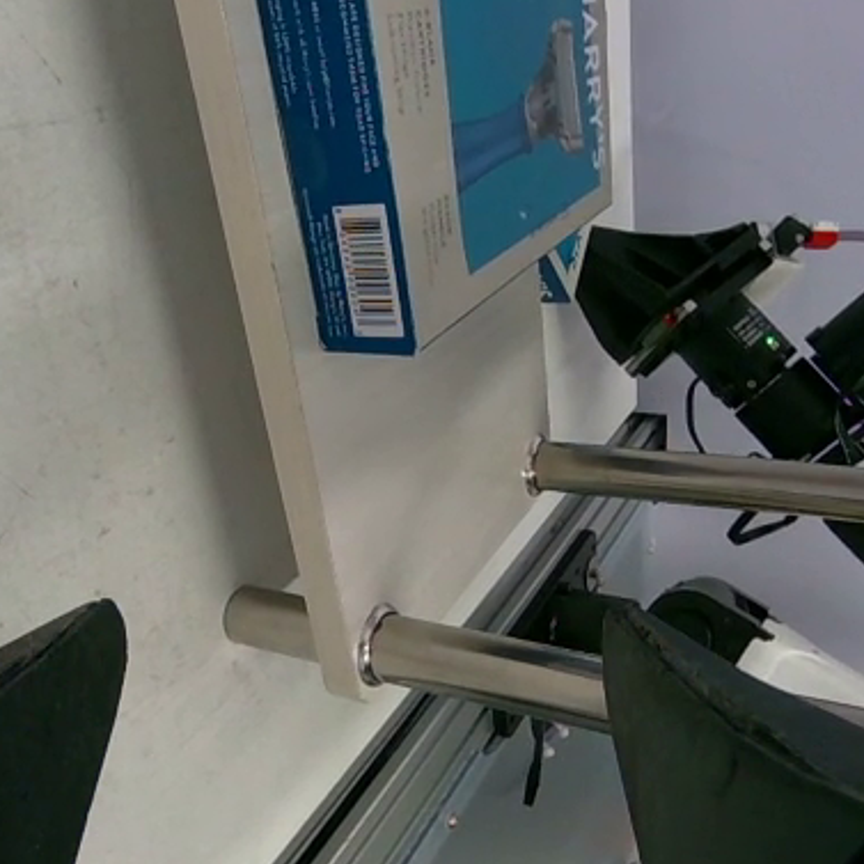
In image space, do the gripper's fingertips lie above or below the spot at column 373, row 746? above
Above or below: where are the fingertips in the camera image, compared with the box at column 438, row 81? below
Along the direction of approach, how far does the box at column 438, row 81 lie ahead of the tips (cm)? 18.0
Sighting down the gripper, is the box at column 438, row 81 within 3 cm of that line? yes
